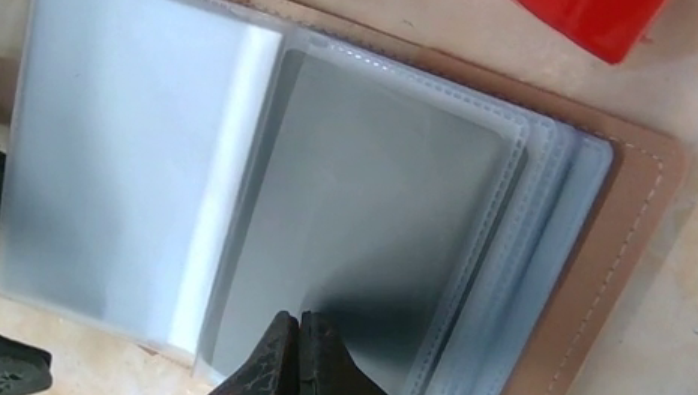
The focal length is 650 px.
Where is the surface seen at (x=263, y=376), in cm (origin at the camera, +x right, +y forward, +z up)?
(-1.4, 10.0, -2.8)

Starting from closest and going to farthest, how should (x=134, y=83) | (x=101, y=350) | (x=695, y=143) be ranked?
1. (x=695, y=143)
2. (x=134, y=83)
3. (x=101, y=350)

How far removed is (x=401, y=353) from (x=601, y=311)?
0.044 m

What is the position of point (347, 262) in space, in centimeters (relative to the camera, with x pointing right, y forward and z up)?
(0.0, 14.7, -1.5)

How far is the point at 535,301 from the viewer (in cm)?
13.7

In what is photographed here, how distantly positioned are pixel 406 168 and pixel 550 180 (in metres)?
0.029

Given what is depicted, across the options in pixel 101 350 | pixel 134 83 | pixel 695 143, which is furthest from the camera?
pixel 101 350

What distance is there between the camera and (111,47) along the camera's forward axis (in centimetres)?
15.4

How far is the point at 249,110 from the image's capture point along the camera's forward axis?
0.491 feet

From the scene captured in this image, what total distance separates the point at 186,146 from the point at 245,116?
1.7 centimetres

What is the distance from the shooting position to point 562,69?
134 mm

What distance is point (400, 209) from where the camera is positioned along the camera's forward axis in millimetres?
141

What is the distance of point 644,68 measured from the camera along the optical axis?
0.419ft

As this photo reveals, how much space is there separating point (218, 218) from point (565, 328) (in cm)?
8.3

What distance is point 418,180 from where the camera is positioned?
0.139 m

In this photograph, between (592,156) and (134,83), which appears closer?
(592,156)

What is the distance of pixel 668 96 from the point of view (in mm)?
127

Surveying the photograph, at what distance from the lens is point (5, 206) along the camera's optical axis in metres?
0.172

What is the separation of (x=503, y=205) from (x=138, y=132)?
0.088 metres

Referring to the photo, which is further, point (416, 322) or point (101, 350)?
point (101, 350)

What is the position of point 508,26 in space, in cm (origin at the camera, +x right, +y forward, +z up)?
(3.3, 13.8, 3.5)

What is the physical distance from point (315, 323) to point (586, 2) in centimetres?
7.6

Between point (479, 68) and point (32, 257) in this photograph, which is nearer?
point (479, 68)
